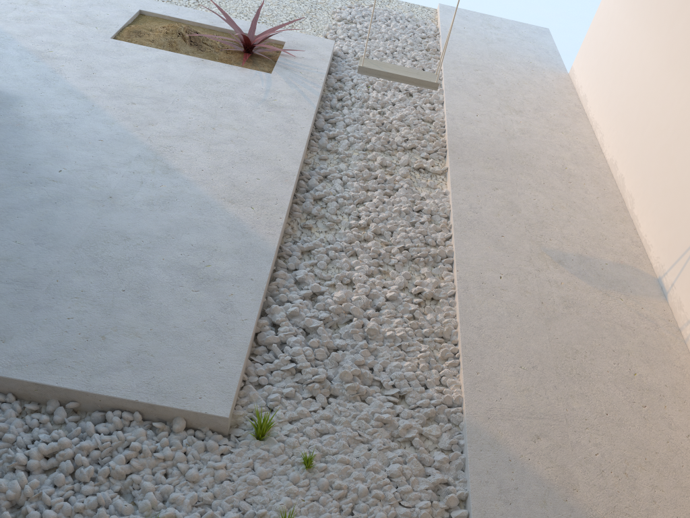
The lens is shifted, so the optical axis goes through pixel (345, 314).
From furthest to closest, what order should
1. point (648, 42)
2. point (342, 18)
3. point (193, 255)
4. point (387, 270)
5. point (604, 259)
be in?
point (342, 18)
point (648, 42)
point (604, 259)
point (387, 270)
point (193, 255)

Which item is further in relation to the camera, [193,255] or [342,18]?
[342,18]

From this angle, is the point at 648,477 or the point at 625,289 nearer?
the point at 648,477

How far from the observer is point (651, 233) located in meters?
3.19

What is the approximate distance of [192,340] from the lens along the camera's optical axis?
7.01ft

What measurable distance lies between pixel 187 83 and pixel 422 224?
165cm

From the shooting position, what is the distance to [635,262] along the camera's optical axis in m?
3.12

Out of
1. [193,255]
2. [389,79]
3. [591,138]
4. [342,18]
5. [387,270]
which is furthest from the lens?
[342,18]

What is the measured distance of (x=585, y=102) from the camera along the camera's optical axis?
14.5 feet

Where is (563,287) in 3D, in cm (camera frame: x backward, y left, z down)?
(-286, -105, -13)

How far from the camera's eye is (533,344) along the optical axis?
2.54 metres

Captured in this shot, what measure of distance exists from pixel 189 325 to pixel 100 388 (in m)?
0.39

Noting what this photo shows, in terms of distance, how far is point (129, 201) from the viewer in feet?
8.61

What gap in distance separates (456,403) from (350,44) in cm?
329

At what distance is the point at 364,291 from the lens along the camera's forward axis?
2574mm

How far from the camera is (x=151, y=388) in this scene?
6.46 feet

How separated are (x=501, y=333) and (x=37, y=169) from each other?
2.18 m

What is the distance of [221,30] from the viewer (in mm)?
4145

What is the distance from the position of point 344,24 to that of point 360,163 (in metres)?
2.10

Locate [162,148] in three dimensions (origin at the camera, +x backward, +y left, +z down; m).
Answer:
(-2.96, 0.91, -0.83)

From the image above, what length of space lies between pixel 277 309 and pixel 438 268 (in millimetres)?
875

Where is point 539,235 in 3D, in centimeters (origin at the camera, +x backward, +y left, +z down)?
(-313, -102, -42)

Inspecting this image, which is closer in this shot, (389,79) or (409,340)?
(409,340)
